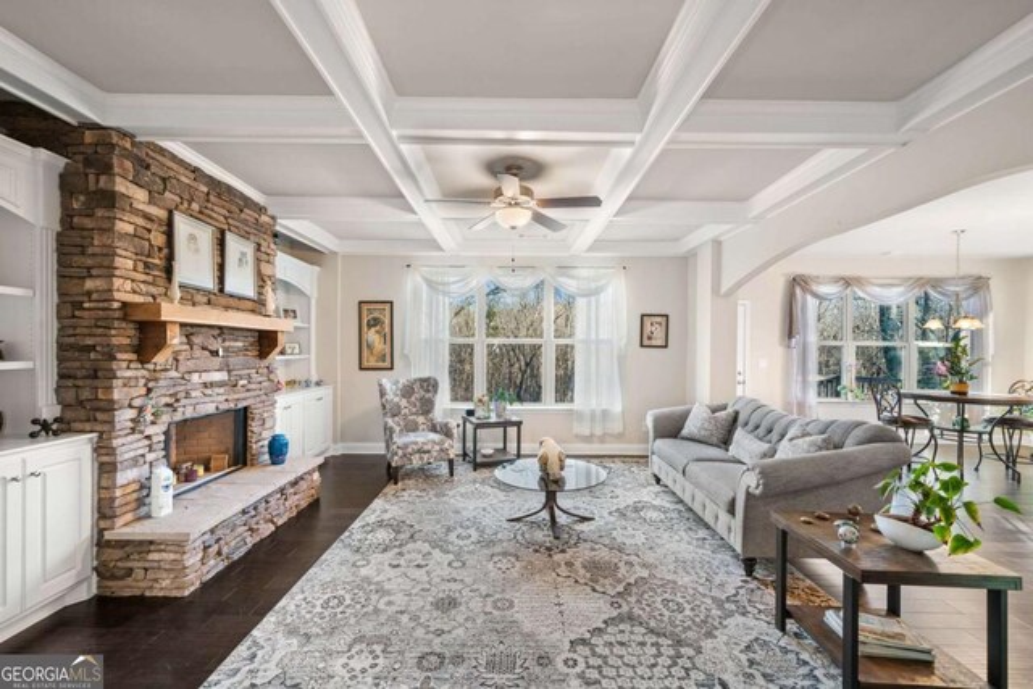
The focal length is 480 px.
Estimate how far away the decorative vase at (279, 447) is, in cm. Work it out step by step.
Edge pixels: (278, 432), (278, 465)
Real size ≈ 29.7 cm
Size in pixels = 465 − 432 = 33 px
Depth = focal length × real size / size in pixels = 480 × 29.7 / 33 = 432.0 cm
